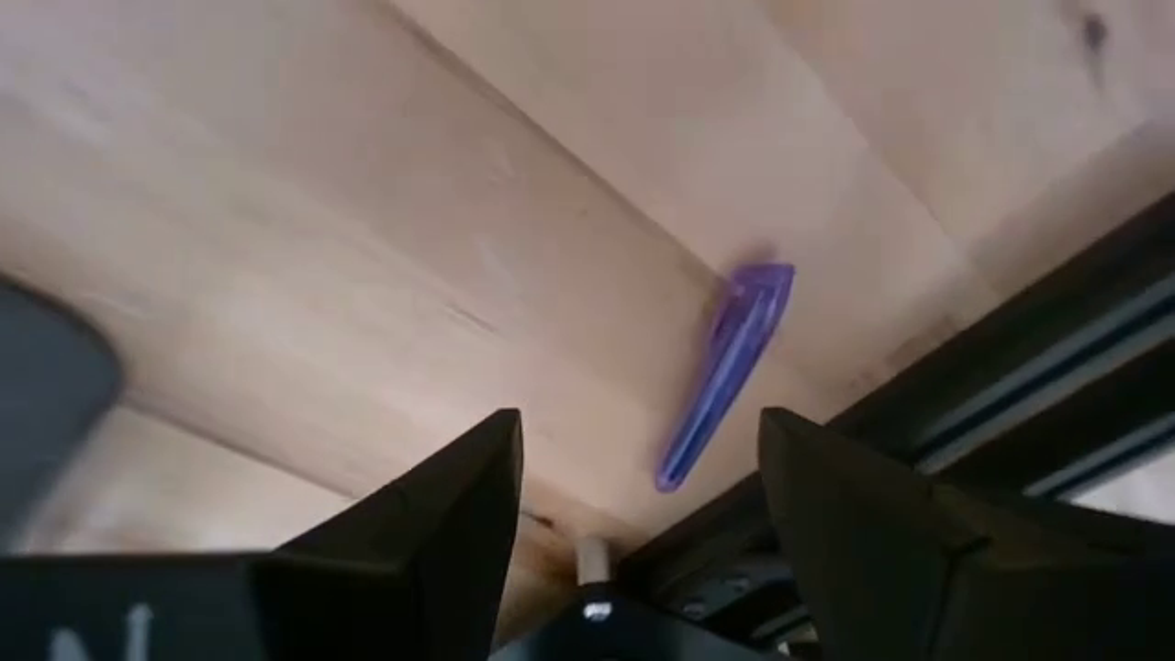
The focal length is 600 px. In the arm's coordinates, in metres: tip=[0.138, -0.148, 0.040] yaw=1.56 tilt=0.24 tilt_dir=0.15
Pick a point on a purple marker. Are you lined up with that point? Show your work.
Purple marker: at (727, 375)
Going straight down, the gripper lands at: (623, 293)
Offset right in the picture ≈ 0.030 m
Offset up in the picture ≈ -0.028 m
Picture right, in the arm's axes = (cos(yaw), sin(yaw)) = (cos(1.56), sin(1.56)) = (0.011, 1.000)
Picture up, in the arm's axes = (-sin(yaw), cos(yaw)) = (-1.000, 0.011)
Move = offset right · picture right + offset up · picture up = 0.030 · (0.011, 1.000) + (-0.028) · (-1.000, 0.011) = (0.028, 0.030) m
New position = tip + move = (0.138, -0.148) + (0.028, 0.030) = (0.166, -0.118) m
Length of the move = √(0.028² + 0.030²) = 0.041 m
Lined up (within 0.02 m)? 0.041 ≥ 0.02, so no
